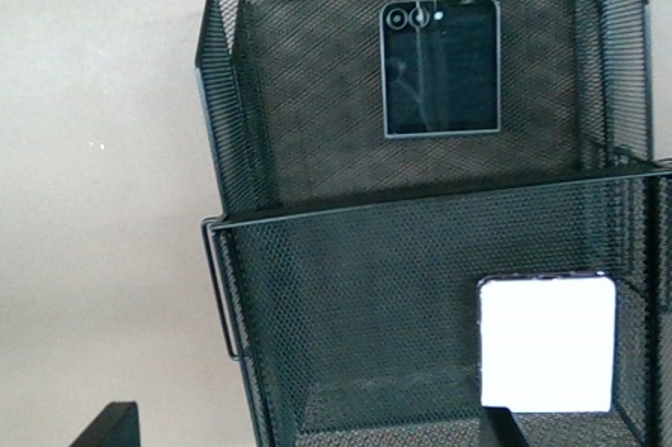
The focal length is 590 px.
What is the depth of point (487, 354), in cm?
34.0
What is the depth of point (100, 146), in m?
0.461
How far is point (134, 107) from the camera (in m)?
0.452
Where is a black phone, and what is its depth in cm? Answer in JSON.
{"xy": [442, 44], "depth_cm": 35.3}
